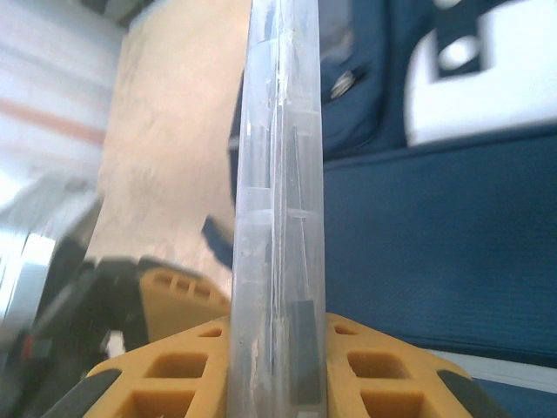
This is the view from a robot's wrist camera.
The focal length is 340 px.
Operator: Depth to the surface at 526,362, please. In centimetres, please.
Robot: The surface at 526,362 sits about 14.3 cm away.
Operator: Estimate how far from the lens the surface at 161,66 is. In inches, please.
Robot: Looks like 24.5 in.
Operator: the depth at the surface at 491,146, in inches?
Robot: About 6.5 in from the camera.
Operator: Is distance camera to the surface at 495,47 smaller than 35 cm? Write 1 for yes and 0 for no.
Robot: 1
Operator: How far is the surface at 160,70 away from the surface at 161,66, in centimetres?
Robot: Somewhere around 0.8 cm.
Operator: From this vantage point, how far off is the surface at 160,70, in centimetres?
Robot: That's 62.3 cm.
